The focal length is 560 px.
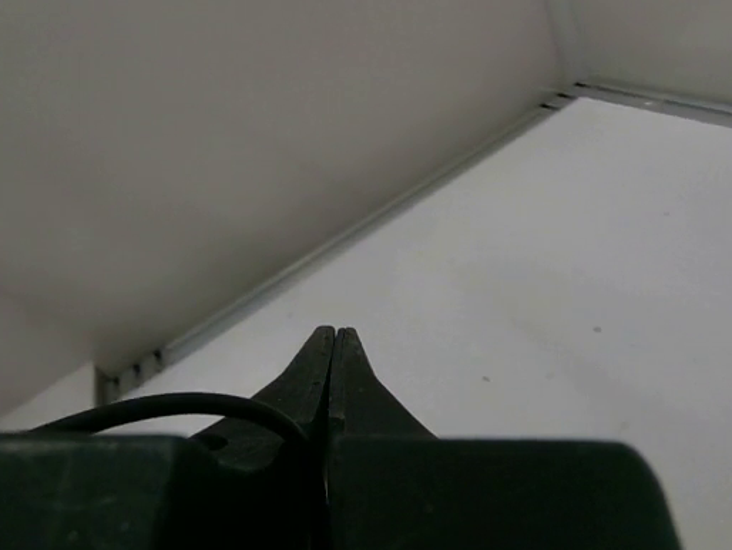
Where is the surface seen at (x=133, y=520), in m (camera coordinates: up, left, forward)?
(-0.014, 0.013, 0.031)

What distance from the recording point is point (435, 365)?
0.466m

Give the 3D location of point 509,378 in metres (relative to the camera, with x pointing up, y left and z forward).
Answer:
(-0.078, -0.108, 0.425)

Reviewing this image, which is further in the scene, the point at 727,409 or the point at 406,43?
the point at 406,43

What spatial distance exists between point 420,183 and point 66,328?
1.548 feet

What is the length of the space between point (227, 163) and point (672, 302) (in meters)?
0.478

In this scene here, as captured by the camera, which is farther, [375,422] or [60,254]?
[60,254]

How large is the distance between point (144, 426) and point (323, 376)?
1.722ft

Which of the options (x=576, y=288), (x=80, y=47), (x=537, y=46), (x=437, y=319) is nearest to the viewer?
(x=576, y=288)

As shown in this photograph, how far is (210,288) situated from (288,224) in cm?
12.8

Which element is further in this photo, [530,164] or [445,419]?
[530,164]

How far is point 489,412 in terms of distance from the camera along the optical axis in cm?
40.9

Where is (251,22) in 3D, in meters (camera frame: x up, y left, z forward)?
(0.273, 0.124, 0.596)

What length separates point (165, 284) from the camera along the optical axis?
0.680m

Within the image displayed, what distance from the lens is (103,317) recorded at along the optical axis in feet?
2.191

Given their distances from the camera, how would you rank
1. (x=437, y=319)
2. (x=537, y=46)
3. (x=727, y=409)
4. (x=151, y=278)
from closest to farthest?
(x=727, y=409)
(x=437, y=319)
(x=151, y=278)
(x=537, y=46)

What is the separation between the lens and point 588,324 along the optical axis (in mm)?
432

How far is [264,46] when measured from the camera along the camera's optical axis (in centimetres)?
61.1

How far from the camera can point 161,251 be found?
662 millimetres

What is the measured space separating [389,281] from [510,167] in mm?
207

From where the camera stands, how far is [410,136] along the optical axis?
72.5cm

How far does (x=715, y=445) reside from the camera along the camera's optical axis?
32.8cm

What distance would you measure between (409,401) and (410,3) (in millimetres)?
469
